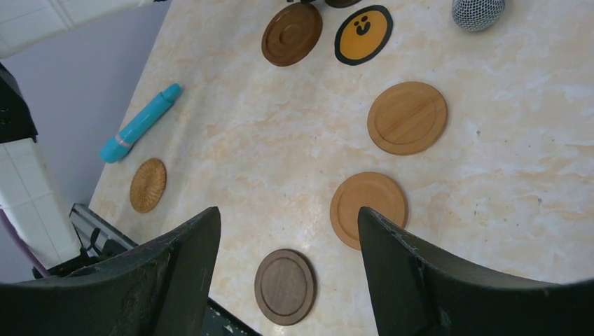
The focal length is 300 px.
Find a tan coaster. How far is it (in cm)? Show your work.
Pixel: (149, 181)
Edge pixels: (135, 210), (160, 161)
Apparent size = √((160 − 135)² + (210 − 161)²) = 55 px
True size ≈ 10.6 cm
Depth = focal length × true size / apparent size = 300 × 10.6 / 55 = 57.8 cm
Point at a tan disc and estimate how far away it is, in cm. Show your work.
Pixel: (407, 119)
Edge pixels: (368, 118), (447, 118)
Apparent size = 447 − 368 = 79 px
True size ≈ 8.9 cm
Depth = focal length × true size / apparent size = 300 × 8.9 / 79 = 33.8 cm
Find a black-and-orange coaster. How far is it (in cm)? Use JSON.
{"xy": [363, 33], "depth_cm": 41.7}
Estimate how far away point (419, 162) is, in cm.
33.6
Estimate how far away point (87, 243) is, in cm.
64.5
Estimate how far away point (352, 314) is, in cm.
33.0
